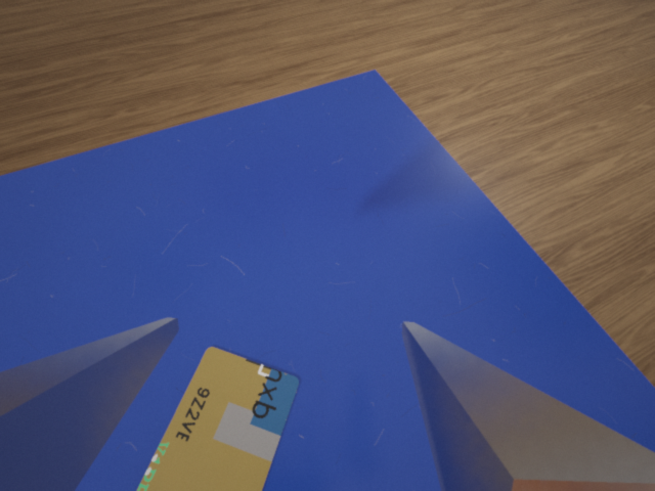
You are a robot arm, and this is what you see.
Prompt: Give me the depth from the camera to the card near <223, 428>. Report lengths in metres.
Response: 0.167m

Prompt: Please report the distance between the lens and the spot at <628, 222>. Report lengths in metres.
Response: 1.339m

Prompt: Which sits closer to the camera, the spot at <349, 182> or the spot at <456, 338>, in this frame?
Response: The spot at <456, 338>

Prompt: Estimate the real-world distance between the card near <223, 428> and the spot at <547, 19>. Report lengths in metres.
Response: 2.749m

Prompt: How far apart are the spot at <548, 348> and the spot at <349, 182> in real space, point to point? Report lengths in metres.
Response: 0.163m

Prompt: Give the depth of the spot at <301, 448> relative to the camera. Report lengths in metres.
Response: 0.165m

